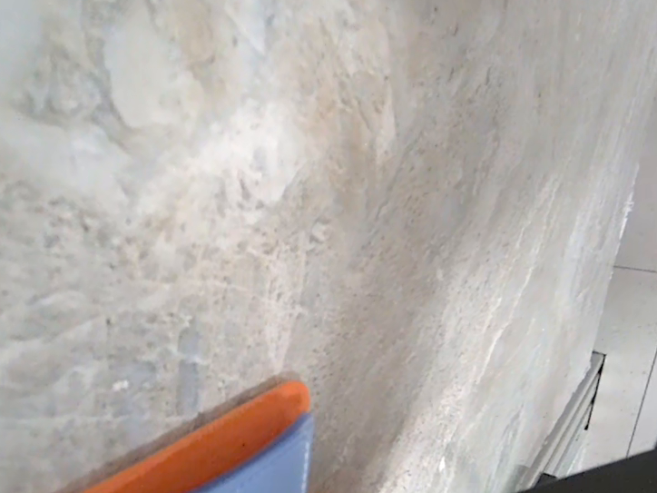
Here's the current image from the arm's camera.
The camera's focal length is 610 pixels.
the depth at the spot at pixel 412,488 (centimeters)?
Estimated at 20.3 cm.
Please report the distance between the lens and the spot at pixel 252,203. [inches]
Around 4.0 in.
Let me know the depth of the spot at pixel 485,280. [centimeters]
Looks like 23.1 cm.
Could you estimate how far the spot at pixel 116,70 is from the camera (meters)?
It's 0.074 m away.
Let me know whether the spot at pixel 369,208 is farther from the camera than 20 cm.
No.
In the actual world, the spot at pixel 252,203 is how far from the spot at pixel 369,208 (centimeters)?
Roughly 4.3 cm in a straight line.
